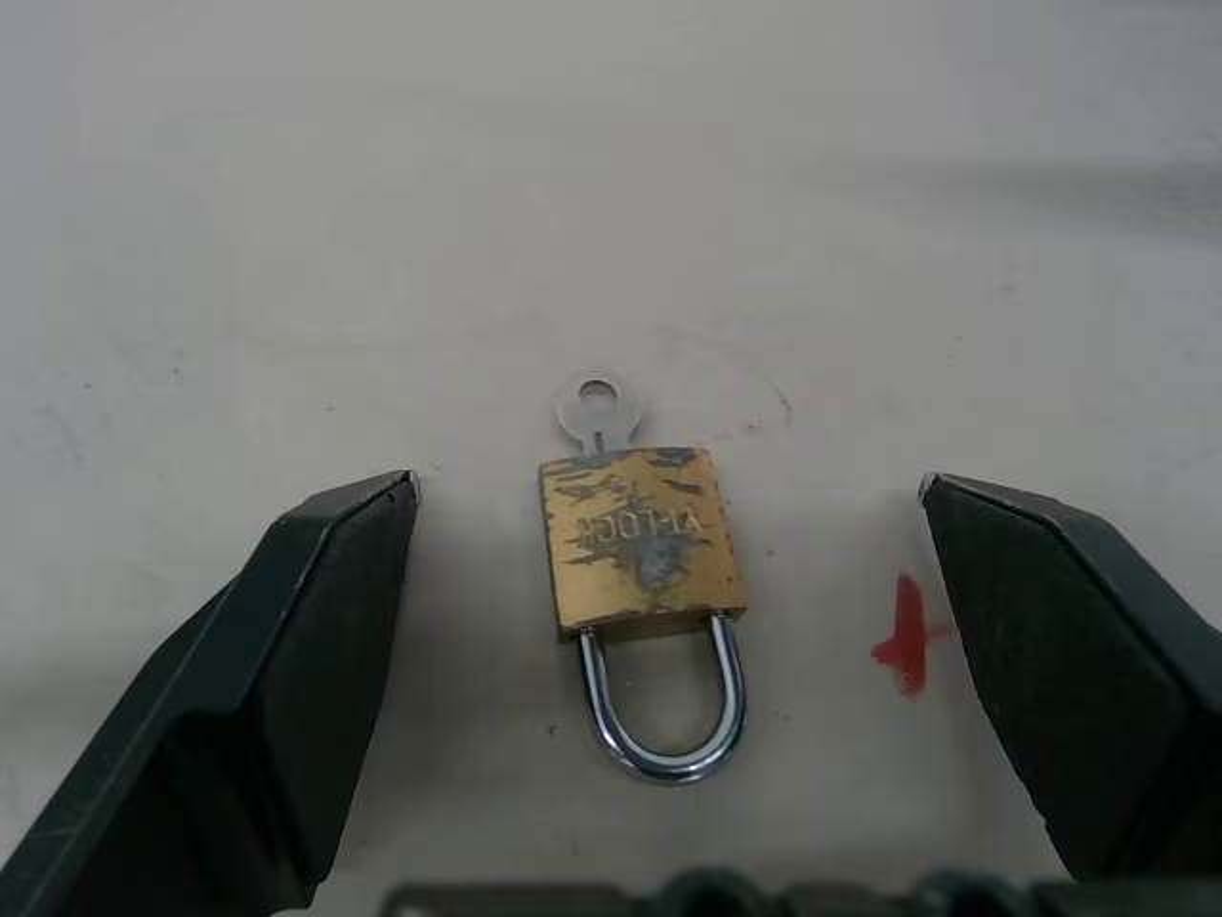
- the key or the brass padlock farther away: the key
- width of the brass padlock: 23 millimetres
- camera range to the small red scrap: 101 millimetres
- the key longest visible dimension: 57 millimetres
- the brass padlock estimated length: 57 millimetres
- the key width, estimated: 23 millimetres
